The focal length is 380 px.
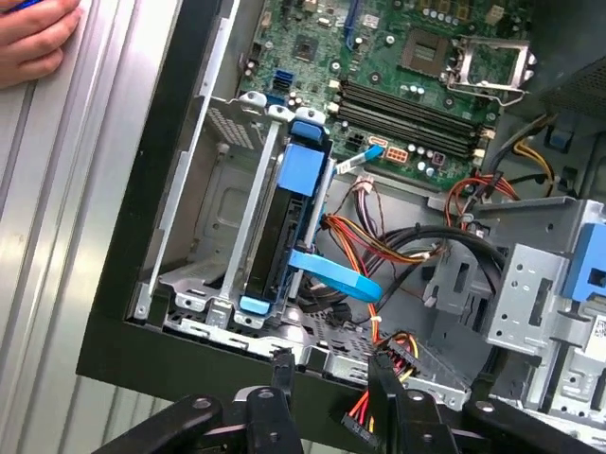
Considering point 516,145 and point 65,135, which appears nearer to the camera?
point 516,145

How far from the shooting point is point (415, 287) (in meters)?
0.38

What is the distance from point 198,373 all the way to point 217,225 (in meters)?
0.19

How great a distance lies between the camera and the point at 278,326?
23.5 centimetres

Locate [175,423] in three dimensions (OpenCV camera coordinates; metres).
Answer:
(-0.032, 0.047, 0.092)

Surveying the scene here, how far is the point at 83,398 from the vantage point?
0.37 metres

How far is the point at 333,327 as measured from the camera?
1.024 ft

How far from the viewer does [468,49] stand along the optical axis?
0.35 metres

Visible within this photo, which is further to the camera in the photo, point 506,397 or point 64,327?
point 64,327

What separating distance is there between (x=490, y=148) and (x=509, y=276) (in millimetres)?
196

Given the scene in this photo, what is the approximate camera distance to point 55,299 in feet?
1.21

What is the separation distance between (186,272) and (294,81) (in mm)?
207

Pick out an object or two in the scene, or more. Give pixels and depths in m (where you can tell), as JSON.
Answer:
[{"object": "blue data cable", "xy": [336, 276]}, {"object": "disk", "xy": [301, 174], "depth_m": 0.216}]

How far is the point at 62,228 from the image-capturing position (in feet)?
1.20

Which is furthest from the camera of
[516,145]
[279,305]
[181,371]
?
[516,145]

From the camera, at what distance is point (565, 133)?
0.37m

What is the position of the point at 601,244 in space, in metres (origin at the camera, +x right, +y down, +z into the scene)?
(0.167, 0.007, 0.207)

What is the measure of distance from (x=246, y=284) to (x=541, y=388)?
7.29 inches
